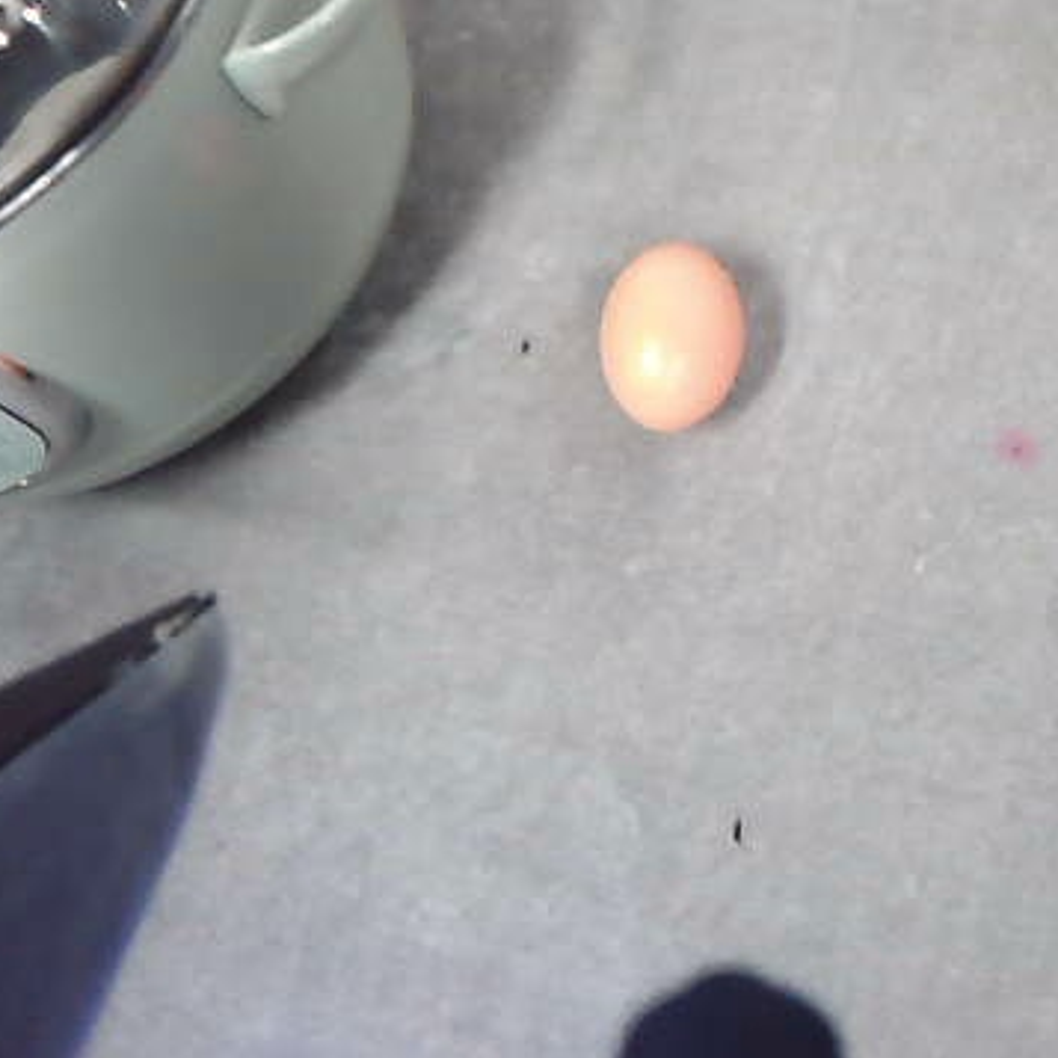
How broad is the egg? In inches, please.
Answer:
About 1.7in.
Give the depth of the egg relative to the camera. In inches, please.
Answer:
About 14.8in.
